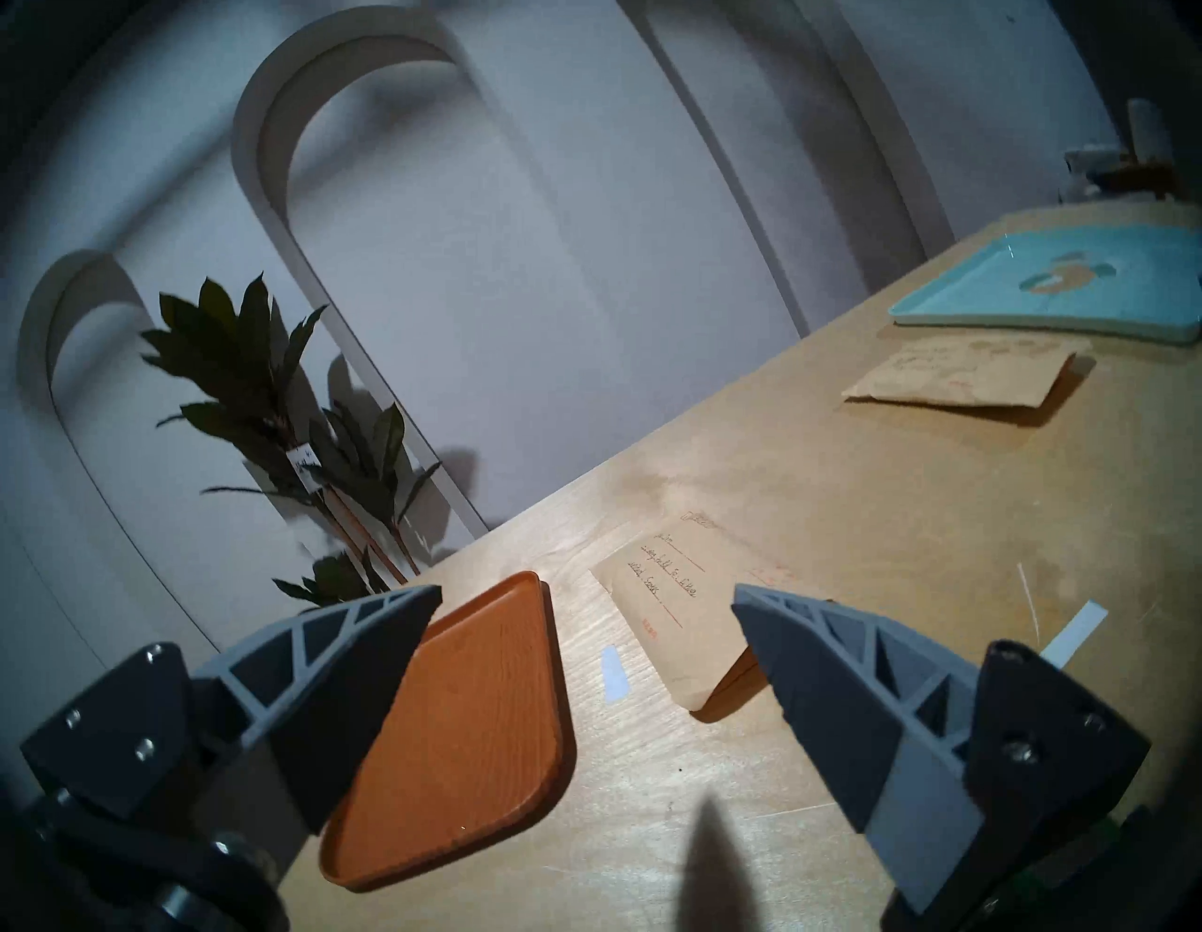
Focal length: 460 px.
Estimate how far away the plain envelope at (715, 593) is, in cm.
24.7
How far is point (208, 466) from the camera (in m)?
1.48
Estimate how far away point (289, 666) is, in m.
0.07
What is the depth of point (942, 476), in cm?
24.6
